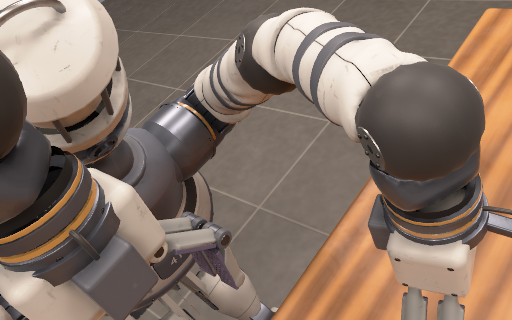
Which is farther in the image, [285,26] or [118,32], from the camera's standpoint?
[118,32]

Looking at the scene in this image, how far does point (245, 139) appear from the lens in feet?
7.655

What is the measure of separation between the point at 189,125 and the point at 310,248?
1134 mm

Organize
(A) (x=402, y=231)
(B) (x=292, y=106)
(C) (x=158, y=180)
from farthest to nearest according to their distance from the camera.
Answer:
(B) (x=292, y=106) > (C) (x=158, y=180) > (A) (x=402, y=231)

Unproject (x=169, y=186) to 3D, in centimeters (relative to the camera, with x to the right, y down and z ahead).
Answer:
(-12.8, 3.9, 66.0)

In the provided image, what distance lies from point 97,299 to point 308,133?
6.625 ft

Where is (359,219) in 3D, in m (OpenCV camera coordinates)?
(0.155, 0.089, 0.667)

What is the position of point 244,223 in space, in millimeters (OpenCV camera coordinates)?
(-49, 271, 1907)

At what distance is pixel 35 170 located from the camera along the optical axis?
0.215 metres

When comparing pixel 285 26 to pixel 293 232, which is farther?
pixel 293 232

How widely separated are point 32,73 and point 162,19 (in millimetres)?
3890

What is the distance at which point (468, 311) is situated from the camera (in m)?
0.522

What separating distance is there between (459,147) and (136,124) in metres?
2.720

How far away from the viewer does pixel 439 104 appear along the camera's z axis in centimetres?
22.8

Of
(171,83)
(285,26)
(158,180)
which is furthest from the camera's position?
(171,83)

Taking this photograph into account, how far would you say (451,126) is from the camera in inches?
8.97

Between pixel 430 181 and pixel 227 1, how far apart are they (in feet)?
12.555

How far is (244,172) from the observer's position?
7.041 feet

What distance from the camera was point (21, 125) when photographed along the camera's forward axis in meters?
0.202

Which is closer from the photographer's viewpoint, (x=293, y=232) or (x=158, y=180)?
(x=158, y=180)

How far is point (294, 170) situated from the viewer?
2045mm

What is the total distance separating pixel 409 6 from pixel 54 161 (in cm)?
291.6

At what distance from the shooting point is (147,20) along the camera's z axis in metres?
4.122
